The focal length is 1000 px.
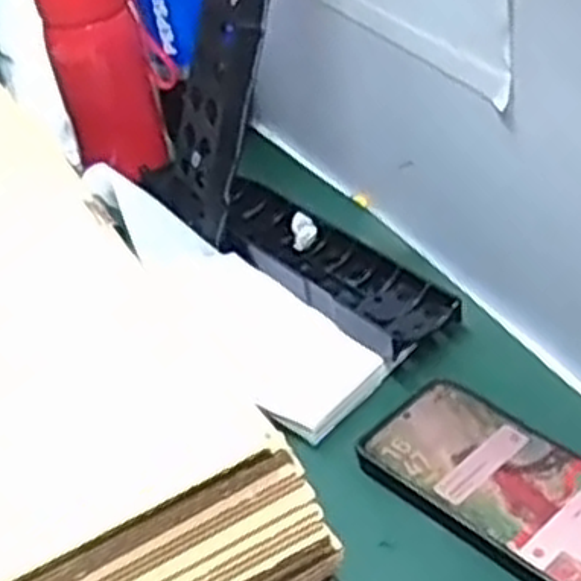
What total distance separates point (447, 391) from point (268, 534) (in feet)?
0.564

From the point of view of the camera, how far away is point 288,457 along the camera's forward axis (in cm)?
45.6

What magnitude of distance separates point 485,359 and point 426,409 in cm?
6.4

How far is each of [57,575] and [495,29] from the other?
339mm

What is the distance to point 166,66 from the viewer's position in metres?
0.794

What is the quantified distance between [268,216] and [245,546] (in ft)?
1.138

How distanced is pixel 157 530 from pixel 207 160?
311mm

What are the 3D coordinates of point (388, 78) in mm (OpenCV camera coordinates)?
(63, -136, 642)

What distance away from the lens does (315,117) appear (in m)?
0.775

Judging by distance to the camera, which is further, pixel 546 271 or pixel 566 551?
pixel 546 271

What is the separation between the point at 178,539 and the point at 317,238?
0.308 metres

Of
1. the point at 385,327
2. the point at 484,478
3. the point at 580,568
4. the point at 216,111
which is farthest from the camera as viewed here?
the point at 216,111

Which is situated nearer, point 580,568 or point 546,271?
point 580,568

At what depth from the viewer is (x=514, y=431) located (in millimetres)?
540

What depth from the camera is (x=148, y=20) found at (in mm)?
779

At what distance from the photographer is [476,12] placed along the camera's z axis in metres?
0.525

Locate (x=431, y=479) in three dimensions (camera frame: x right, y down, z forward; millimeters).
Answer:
(75, 101, 525)

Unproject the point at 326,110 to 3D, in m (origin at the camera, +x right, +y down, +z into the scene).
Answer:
(0.027, -0.134, 0.749)

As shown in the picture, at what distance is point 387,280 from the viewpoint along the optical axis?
0.646 m

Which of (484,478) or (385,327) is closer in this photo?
(484,478)

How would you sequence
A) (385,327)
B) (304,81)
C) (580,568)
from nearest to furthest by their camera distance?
(580,568)
(385,327)
(304,81)

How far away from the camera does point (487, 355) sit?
60.6 centimetres

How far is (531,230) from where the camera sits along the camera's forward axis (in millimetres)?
561
